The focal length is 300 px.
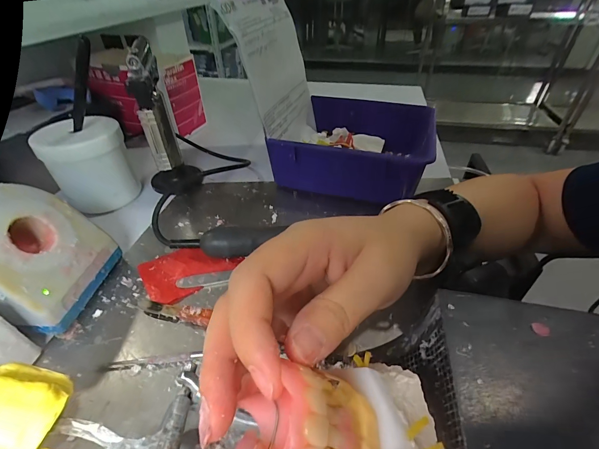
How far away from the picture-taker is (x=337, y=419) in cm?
9.3

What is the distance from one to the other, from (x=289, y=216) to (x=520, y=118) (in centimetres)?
265.6

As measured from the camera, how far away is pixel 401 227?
173 millimetres

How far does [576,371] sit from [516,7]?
246.4 centimetres

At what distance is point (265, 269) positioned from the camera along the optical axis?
0.111 metres

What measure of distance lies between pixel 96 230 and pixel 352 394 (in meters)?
0.245

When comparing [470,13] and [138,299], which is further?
[470,13]

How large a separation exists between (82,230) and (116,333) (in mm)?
88

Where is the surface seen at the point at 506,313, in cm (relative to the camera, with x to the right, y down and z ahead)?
(9.0, 3.9, 13.2)

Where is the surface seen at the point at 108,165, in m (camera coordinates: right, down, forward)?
(-0.197, -0.061, 0.314)

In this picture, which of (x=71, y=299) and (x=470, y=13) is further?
(x=470, y=13)

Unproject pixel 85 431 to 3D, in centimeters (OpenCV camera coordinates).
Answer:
(-10.3, 10.0, 14.5)

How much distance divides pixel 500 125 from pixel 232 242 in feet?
8.048

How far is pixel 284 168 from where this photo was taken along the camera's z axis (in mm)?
346

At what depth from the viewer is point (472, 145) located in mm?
1916

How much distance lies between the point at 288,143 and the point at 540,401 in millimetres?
274

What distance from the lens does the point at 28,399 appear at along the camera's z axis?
13.0 cm

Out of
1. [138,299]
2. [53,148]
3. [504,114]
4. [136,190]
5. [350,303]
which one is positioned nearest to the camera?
[350,303]

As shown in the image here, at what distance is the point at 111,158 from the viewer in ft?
1.031

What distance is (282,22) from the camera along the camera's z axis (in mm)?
367

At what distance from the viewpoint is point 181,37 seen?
530 millimetres

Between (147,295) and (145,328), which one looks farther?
(147,295)

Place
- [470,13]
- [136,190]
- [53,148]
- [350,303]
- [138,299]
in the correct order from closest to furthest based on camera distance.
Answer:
[350,303], [138,299], [53,148], [136,190], [470,13]
